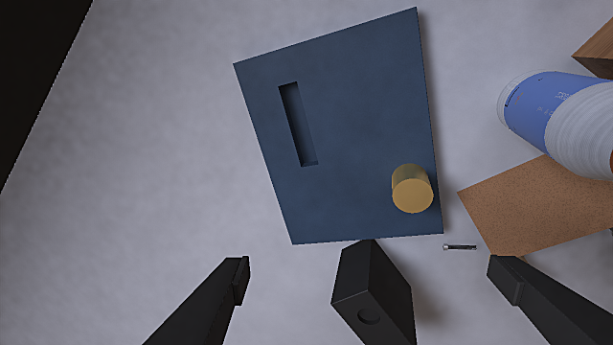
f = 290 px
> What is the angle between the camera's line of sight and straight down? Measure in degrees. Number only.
27
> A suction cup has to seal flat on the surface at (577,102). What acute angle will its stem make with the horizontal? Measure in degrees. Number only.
1
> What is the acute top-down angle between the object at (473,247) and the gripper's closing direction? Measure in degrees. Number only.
7
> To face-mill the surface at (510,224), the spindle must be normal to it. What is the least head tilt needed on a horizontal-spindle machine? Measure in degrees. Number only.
63
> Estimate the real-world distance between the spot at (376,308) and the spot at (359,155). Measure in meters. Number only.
0.117
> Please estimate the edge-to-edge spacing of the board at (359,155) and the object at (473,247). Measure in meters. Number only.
0.018
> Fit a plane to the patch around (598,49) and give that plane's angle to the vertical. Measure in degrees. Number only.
0
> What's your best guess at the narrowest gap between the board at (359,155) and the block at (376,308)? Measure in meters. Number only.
0.005
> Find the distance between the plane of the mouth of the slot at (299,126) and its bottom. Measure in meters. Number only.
0.011
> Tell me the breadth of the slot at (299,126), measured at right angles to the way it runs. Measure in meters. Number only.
0.016
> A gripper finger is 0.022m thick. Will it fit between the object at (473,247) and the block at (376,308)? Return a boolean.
true
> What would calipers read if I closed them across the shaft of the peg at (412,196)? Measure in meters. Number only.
0.027
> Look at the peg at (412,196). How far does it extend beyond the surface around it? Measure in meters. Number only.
0.029
